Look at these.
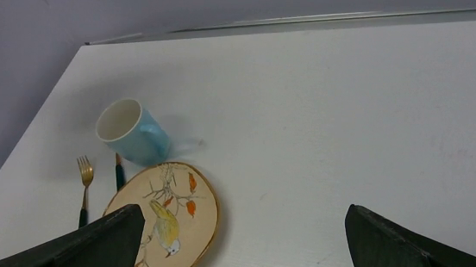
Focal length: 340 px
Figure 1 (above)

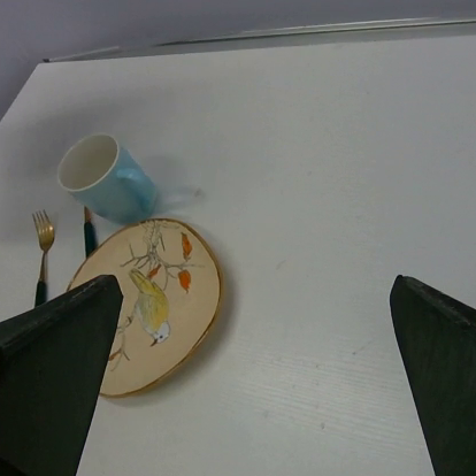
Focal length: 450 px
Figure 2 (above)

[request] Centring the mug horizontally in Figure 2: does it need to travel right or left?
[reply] right
